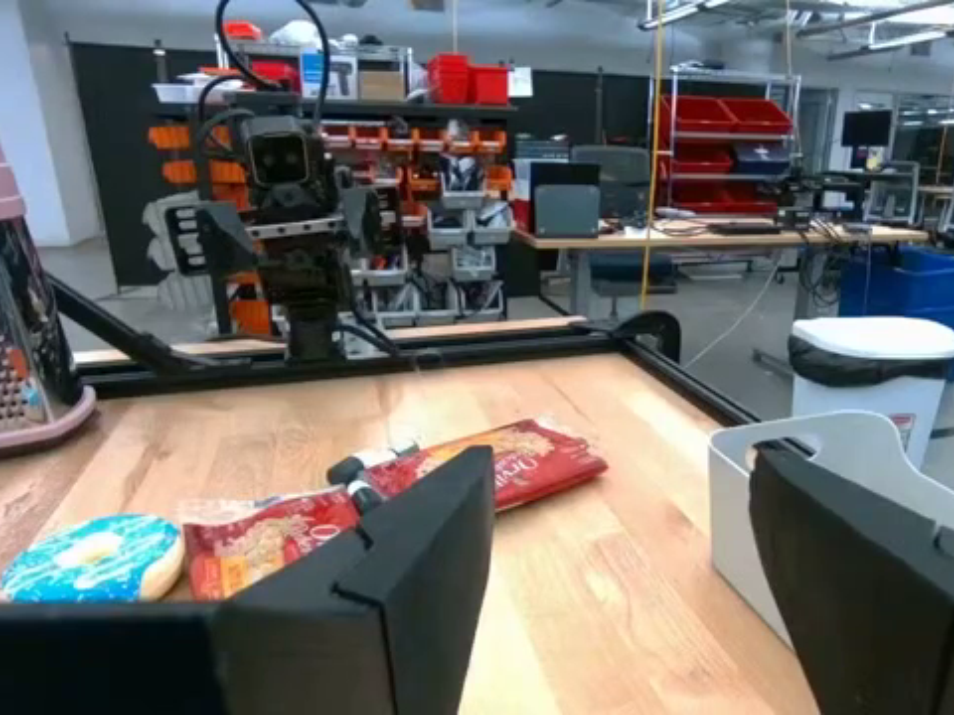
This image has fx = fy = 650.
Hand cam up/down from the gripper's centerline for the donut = down
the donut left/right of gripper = left
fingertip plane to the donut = 0.19 meters
